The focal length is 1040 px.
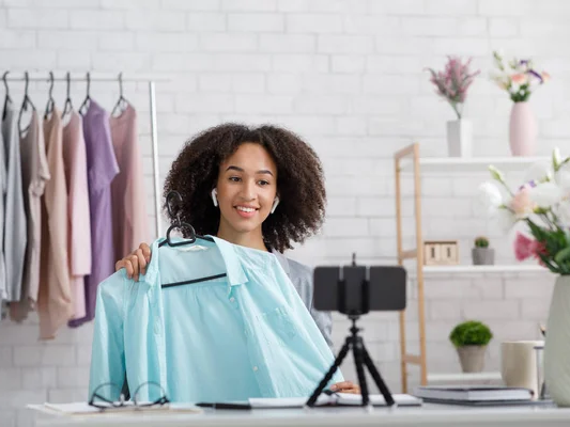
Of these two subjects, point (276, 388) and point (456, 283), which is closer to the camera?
point (276, 388)

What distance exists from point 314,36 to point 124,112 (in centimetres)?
102

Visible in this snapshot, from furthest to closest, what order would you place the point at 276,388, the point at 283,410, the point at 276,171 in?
the point at 276,171
the point at 276,388
the point at 283,410

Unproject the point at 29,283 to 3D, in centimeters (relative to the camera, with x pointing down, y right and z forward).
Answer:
(28, -101, 410)

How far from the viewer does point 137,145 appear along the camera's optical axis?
13.8 ft

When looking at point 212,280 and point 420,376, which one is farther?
point 420,376

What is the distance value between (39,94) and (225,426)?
3.24 m

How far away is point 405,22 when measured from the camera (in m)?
4.85

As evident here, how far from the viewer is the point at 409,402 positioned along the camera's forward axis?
1.78 meters

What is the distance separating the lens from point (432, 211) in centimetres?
482

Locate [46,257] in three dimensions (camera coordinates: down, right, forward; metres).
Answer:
(0.18, -0.97, 4.21)

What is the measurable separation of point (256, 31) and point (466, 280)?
4.92ft

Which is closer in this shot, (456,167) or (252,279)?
(252,279)

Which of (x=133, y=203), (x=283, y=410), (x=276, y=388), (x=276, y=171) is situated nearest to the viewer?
(x=283, y=410)

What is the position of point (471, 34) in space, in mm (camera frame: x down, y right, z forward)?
(-840, 872, 4898)

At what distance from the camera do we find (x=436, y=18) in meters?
4.88

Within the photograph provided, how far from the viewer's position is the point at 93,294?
13.6ft

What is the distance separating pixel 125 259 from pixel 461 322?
254 centimetres

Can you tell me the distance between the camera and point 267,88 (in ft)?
15.5

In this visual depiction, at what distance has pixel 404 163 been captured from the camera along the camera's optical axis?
4797 millimetres

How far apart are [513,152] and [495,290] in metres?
0.68

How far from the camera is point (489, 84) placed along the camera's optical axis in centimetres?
491

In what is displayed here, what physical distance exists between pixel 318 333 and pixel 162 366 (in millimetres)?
388
